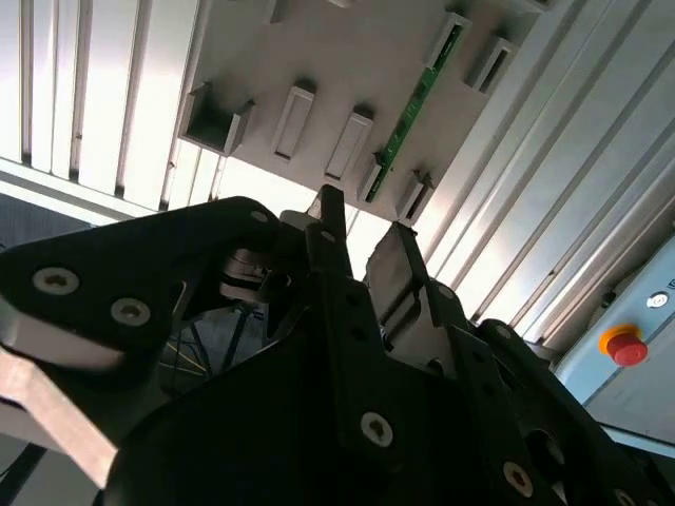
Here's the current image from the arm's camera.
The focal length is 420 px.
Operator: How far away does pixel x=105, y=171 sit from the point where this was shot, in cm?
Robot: Maybe 35.7 centimetres.
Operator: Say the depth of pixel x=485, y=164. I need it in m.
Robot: That's 0.341 metres.
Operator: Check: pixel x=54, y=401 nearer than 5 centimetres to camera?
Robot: no
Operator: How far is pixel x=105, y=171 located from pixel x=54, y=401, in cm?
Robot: My estimate is 34.3 centimetres.
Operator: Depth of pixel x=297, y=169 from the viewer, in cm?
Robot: It's roughly 34.1 centimetres from the lens.
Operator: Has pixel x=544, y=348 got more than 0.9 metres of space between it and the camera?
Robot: no
